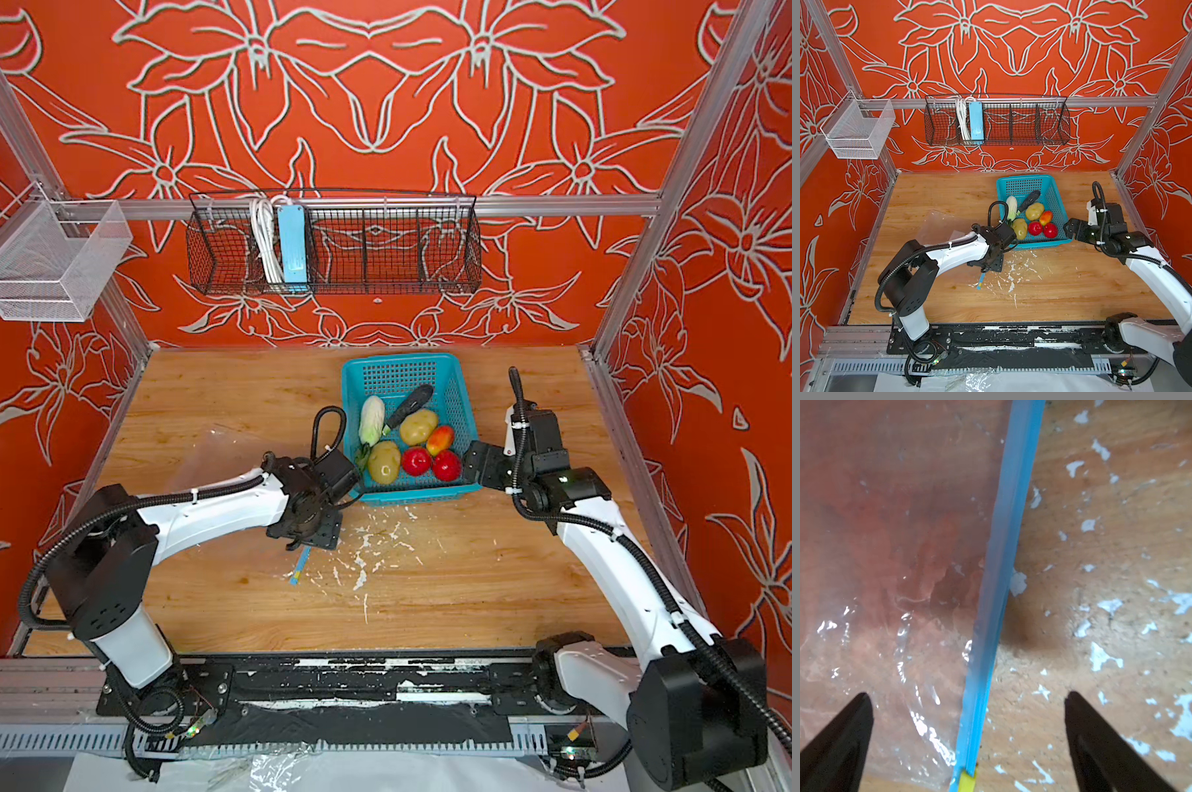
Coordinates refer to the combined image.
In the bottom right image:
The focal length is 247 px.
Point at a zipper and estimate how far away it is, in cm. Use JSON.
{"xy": [1008, 524], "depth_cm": 10.9}
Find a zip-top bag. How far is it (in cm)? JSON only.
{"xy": [856, 505], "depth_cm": 11.8}
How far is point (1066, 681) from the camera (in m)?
0.121
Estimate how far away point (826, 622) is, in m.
0.135
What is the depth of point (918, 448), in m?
0.108
